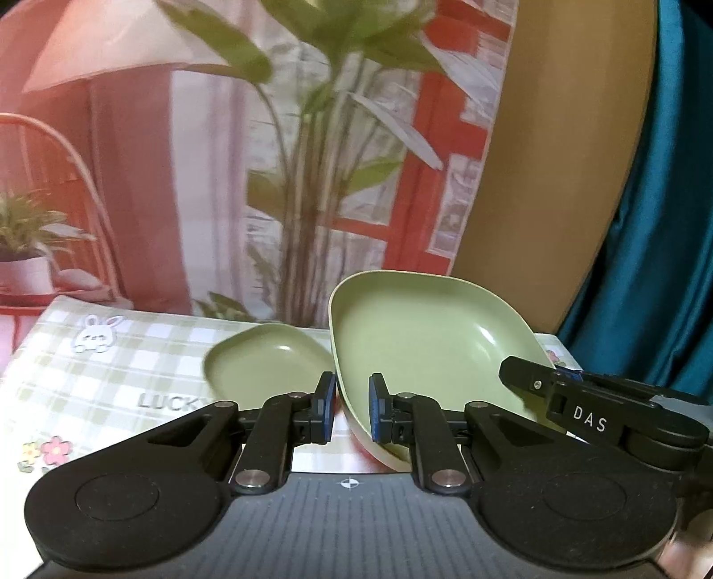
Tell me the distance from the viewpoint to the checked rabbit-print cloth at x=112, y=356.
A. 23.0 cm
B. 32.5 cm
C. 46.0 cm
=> B
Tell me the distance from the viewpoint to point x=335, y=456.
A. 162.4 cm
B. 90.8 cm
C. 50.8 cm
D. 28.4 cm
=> D
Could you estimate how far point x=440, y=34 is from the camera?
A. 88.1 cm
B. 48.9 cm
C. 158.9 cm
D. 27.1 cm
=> D
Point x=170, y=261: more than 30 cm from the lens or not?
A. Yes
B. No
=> A
